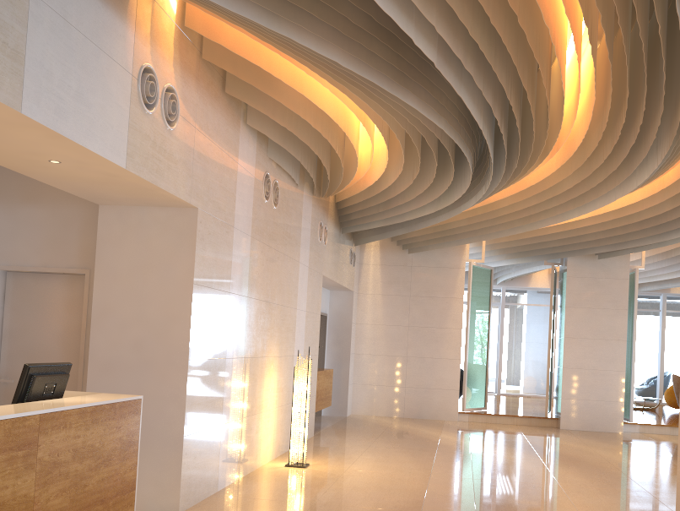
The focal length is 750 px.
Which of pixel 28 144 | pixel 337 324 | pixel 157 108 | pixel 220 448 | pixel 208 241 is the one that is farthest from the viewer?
pixel 337 324

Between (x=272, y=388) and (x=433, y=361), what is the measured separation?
23.5ft

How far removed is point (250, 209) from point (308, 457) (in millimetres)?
3531

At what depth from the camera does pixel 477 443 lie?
12.0 meters

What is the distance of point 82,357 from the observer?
674cm

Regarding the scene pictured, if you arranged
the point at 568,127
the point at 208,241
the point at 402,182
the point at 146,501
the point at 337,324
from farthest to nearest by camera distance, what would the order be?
the point at 337,324 > the point at 402,182 > the point at 568,127 > the point at 208,241 > the point at 146,501

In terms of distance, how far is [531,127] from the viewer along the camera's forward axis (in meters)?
8.49

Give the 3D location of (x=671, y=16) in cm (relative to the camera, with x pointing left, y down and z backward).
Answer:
(-321, -230, -729)

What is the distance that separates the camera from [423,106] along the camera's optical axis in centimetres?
650

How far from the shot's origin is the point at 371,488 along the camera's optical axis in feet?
25.3

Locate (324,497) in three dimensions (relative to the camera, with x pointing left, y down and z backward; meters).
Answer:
(0.16, 2.36, -7.18)

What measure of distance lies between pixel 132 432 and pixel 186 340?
3.97ft

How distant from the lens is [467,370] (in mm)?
15721

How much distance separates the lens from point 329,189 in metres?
12.1

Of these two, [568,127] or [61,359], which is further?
[568,127]

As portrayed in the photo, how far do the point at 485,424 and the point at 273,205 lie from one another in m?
8.27

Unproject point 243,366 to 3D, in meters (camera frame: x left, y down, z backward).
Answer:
(1.03, 1.19, -7.96)

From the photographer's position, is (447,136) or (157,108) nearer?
(157,108)

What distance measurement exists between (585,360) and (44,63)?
1300cm

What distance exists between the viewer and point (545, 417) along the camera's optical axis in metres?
15.2

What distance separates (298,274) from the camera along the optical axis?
10.4 metres

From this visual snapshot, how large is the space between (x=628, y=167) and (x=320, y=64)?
4.15m
